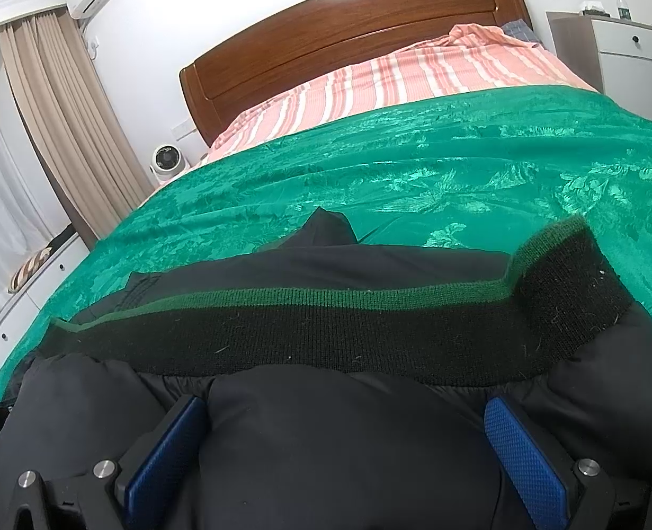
Question: Find the real distance, not the image one, between the surface at (436, 319) and the surface at (322, 44). Reply in plain English.
Answer: The vector from the surface at (436, 319) to the surface at (322, 44) has a length of 1537 mm.

Question: Can you tell how far the surface at (322, 44) is from the camera? Reply in plain English.
Answer: Looking through the camera, the surface at (322, 44) is about 1244 mm away.

Question: If you stretched a string from the surface at (390, 265) straight to the surface at (182, 410), how long would it be? Reply in plain English.
Answer: Measured in 3D, the distance from the surface at (390, 265) to the surface at (182, 410) is 120 mm.

Question: From where this photo was taken, how far away is the surface at (390, 265)? Reply in plain English.
Answer: The surface at (390, 265) is at a depth of 166 mm.

Question: From where this photo was taken, how far away is the surface at (436, 319)? Reply in plain English.
Answer: The z-distance from the camera to the surface at (436, 319) is 114 mm.

Question: Looking at this photo, is the surface at (120, 212) or the surface at (550, 78) farther from where the picture was taken? Reply in plain English.
Answer: Of the surface at (120, 212) and the surface at (550, 78), the one with the larger depth is the surface at (120, 212).

